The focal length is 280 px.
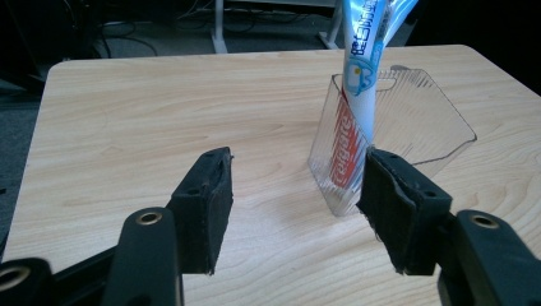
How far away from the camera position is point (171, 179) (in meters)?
0.287

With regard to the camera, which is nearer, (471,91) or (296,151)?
(296,151)

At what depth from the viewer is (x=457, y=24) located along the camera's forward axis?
4.133ft

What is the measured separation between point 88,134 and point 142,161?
0.073m

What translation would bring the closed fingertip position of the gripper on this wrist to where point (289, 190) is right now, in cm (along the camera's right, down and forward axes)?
(1.0, 3.3, 18.7)

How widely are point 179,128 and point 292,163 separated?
14.3 centimetres

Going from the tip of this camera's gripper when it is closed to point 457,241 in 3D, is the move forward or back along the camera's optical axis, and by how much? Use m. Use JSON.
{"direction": "back", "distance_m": 0.050}

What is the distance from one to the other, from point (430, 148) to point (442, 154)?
15 millimetres

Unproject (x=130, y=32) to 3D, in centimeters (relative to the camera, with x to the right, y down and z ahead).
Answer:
(-80.8, -69.9, 158.8)

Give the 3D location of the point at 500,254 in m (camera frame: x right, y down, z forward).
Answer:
(0.045, 0.020, 0.054)

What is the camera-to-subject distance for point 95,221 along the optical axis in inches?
9.73

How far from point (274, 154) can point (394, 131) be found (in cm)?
14.0

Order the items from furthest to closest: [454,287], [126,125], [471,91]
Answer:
[471,91] → [126,125] → [454,287]

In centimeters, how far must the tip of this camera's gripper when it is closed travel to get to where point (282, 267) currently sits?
16.4

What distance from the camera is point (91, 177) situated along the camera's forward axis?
0.898 feet

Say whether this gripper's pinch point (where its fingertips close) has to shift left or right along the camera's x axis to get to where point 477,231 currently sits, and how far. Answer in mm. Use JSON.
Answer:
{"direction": "right", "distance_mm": 36}

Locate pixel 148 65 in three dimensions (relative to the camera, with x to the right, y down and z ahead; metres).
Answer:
(-0.177, -0.128, 0.401)

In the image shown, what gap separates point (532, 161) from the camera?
1.287 feet

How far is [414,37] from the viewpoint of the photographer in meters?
1.599

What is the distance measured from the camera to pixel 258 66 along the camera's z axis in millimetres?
441

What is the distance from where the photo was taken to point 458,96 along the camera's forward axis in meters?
0.477

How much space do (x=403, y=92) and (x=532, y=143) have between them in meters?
0.296

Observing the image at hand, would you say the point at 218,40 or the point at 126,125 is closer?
the point at 126,125

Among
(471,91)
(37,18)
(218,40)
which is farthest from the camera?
(218,40)

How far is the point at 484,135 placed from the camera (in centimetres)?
41.5

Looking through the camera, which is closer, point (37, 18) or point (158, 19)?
point (37, 18)

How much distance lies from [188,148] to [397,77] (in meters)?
0.234
